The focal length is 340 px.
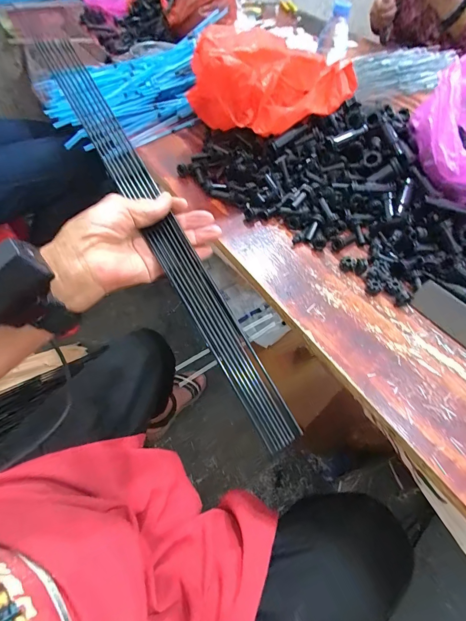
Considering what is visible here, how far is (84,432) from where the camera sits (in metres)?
0.46

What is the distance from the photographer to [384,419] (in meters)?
0.33

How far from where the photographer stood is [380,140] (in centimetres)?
50.4

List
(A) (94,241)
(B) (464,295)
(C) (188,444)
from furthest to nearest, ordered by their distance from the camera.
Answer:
(C) (188,444) > (B) (464,295) > (A) (94,241)

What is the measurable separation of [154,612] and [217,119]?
69.0cm

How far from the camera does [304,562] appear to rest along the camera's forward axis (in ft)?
1.23

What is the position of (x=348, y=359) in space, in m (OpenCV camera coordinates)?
(0.123, 0.052, 0.359)

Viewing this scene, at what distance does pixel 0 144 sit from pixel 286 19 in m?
1.00

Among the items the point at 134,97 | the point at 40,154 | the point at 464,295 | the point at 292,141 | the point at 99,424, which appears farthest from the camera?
the point at 40,154

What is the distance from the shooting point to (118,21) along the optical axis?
2.969ft

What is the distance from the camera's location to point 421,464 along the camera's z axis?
0.31 metres

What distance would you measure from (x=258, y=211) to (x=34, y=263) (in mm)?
329

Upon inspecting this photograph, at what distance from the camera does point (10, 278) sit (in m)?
0.22

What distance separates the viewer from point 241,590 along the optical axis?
0.35m

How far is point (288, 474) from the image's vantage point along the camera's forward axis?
95.3 cm

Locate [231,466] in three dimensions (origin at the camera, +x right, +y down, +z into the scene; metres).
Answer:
(-0.004, 0.436, 0.948)

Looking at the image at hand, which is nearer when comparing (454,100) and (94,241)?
(94,241)

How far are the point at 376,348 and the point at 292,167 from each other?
29.8 cm

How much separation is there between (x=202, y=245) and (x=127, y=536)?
0.32 metres

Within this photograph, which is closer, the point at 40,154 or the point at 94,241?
the point at 94,241

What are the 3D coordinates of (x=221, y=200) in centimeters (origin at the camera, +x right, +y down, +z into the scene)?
(-1.6, -16.1, 49.5)

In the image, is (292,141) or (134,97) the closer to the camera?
(292,141)

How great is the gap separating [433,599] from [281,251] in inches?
38.23
